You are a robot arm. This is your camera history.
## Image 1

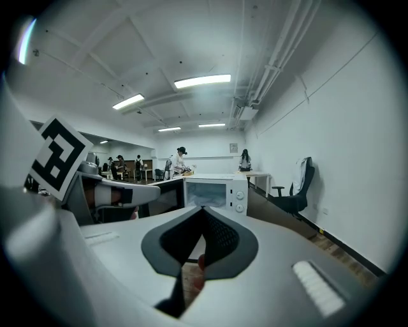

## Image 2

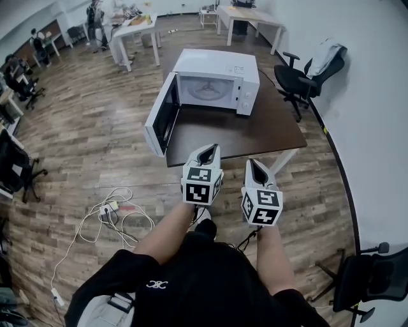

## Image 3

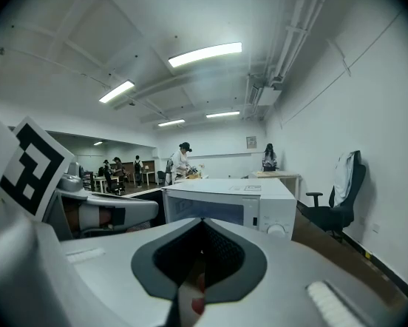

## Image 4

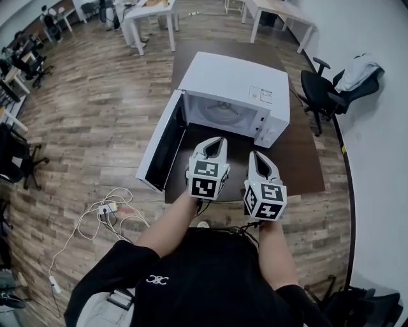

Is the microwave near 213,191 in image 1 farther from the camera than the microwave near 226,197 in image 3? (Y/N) Y
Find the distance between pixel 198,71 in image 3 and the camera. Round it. 2.4 metres
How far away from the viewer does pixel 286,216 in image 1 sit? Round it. 0.5 metres
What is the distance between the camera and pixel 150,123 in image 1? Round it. 4.7 metres
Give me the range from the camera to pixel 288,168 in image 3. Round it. 2.6 metres
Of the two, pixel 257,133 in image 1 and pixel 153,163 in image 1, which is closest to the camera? pixel 257,133 in image 1
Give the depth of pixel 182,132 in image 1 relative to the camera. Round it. 5.6 metres
